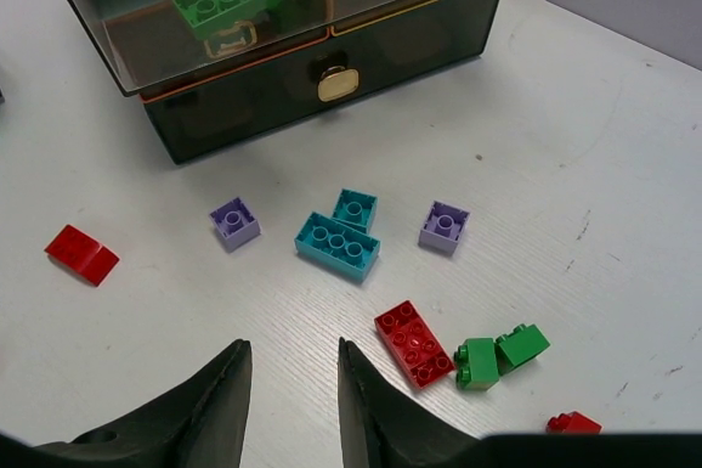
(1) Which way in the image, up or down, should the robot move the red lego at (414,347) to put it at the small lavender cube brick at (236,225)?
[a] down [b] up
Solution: b
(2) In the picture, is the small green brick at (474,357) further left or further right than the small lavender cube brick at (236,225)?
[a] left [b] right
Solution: b
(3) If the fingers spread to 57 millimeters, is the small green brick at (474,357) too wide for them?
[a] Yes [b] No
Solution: b
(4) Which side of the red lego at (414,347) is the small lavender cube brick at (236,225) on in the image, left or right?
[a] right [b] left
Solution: b
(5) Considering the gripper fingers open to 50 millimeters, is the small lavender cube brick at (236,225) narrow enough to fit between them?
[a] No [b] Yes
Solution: b
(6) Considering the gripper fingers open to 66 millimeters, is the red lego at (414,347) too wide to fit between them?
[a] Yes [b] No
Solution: b
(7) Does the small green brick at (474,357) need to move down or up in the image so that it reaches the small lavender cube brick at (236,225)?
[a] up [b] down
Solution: a
